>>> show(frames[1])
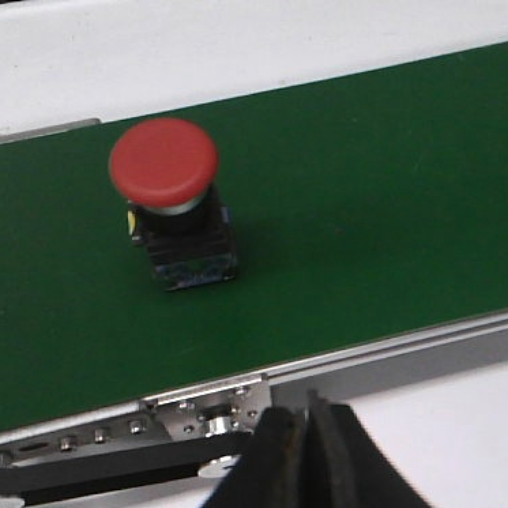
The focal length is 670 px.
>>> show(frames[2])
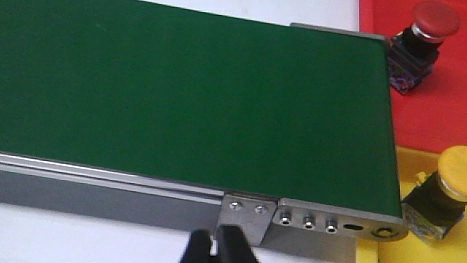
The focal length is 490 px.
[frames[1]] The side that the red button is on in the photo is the left.
